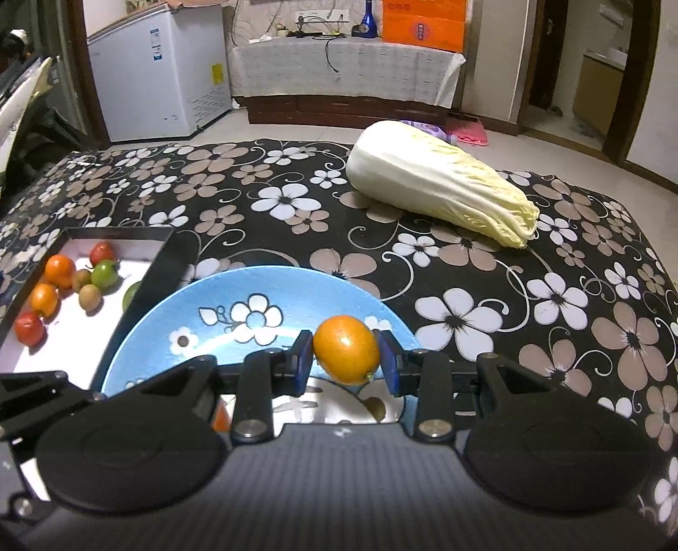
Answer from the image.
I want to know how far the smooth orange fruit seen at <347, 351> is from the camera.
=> It's 0.130 metres away.
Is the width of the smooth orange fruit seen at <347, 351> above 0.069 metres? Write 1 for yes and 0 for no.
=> 0
